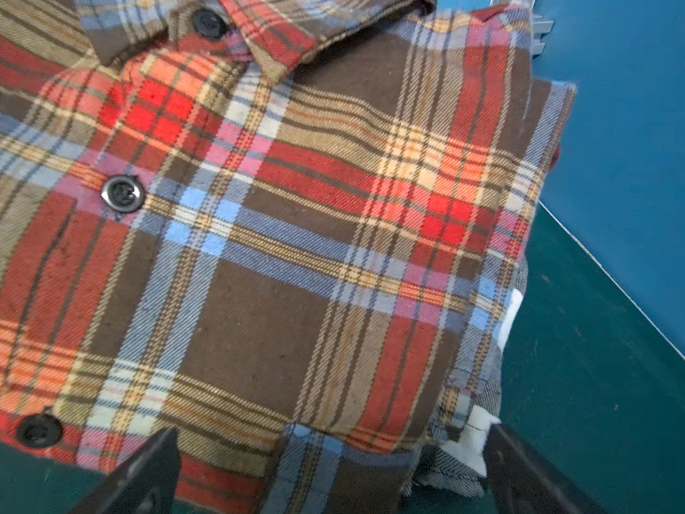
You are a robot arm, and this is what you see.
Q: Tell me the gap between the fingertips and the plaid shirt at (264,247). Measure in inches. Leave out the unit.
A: 2.9
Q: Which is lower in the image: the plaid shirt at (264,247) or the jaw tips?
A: the jaw tips
